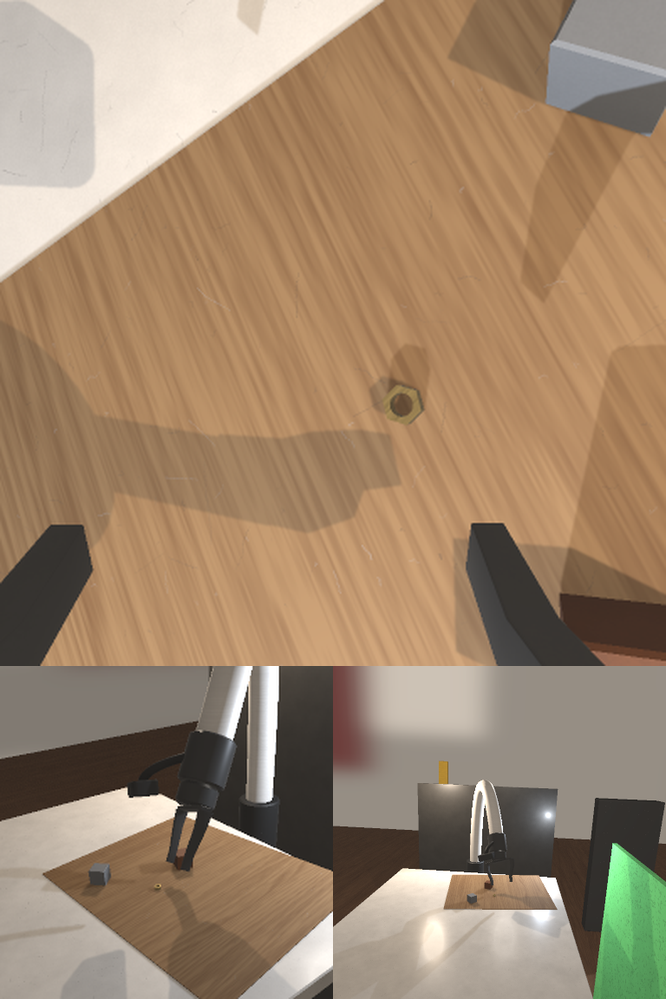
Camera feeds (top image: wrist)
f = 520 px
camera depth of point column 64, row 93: 20.3 centimeters
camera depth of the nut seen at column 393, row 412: 14.1 centimeters
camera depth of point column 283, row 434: 15.6 centimeters
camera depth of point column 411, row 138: 15.2 centimeters
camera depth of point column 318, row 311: 15.6 centimeters
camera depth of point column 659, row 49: 10.7 centimeters
